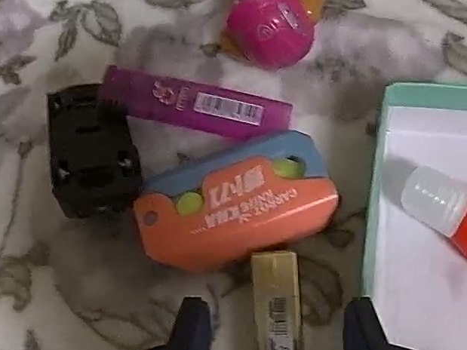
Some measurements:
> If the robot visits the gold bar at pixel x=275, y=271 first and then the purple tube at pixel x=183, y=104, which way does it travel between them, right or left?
left
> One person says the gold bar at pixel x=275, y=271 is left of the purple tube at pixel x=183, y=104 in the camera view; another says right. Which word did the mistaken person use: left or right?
left
